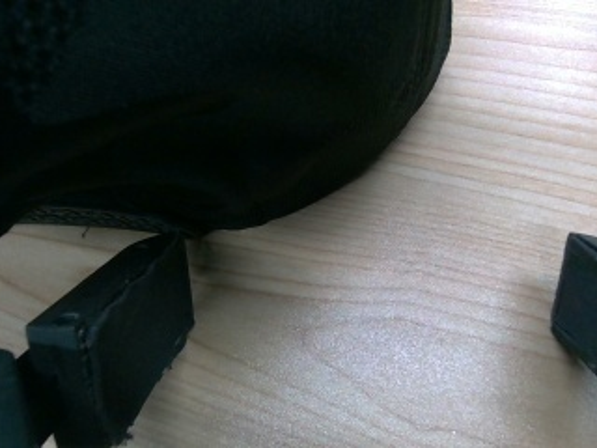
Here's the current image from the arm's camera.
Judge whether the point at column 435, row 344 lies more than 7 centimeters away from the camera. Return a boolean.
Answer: True
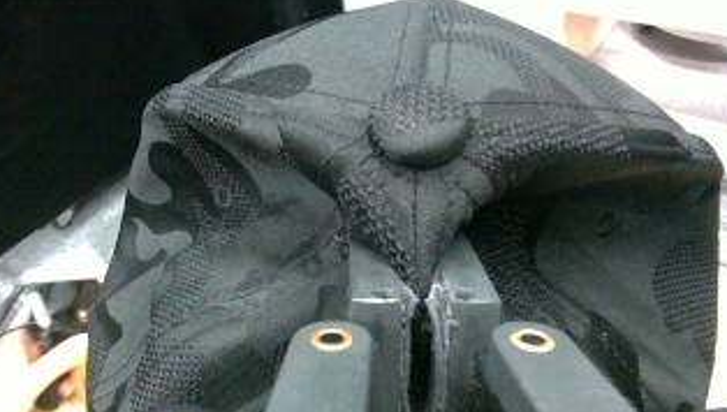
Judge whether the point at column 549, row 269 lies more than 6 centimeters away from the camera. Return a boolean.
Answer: True
